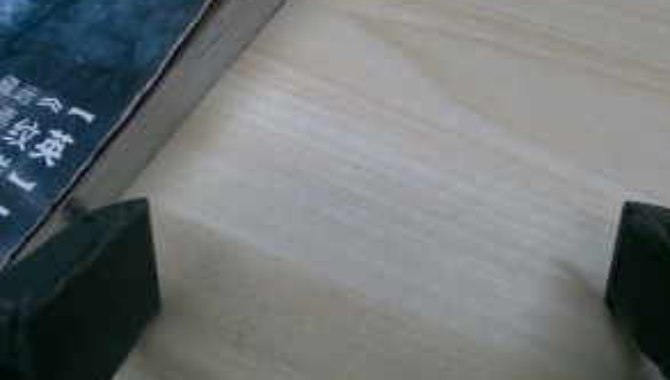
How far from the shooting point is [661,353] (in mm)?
79

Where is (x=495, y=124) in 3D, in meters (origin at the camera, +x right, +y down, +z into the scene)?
(0.043, -0.018, 0.133)

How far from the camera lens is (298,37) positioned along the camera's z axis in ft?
0.495

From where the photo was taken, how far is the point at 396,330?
10.9 centimetres

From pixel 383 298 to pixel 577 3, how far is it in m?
0.111

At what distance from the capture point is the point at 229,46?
14.7 centimetres

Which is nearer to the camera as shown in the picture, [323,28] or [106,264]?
[106,264]

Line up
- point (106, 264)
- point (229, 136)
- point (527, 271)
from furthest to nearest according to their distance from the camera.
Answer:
point (229, 136), point (527, 271), point (106, 264)

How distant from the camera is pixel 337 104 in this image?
139 millimetres

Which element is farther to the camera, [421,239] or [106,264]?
[421,239]

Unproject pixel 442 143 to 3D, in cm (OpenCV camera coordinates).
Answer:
(2.8, -1.2, 13.1)

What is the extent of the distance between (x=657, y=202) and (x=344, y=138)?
0.080 m

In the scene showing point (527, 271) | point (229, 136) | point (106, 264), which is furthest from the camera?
point (229, 136)

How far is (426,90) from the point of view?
13.9cm

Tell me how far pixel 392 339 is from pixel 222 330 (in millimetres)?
37

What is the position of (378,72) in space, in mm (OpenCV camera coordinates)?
(13, -34, 143)

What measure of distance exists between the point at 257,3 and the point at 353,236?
80 millimetres

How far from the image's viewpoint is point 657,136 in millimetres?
130

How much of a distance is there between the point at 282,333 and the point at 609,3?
0.449ft

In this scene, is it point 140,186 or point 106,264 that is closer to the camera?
point 106,264

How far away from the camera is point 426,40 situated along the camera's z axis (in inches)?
5.82

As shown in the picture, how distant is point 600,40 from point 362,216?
0.090 m

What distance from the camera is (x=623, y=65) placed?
141mm
